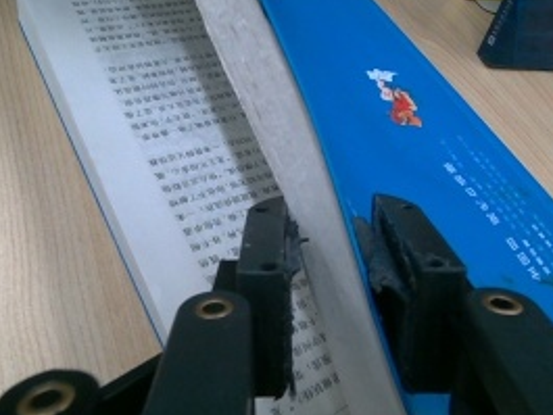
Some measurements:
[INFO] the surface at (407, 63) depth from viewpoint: 222 millimetres
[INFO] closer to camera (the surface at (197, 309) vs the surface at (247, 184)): the surface at (197, 309)
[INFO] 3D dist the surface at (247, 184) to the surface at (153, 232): 41 millimetres
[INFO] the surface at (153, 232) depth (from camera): 163 millimetres
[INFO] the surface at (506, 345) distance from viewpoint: 61 millimetres
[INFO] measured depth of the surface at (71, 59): 193 millimetres
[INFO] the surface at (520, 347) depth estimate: 60 millimetres
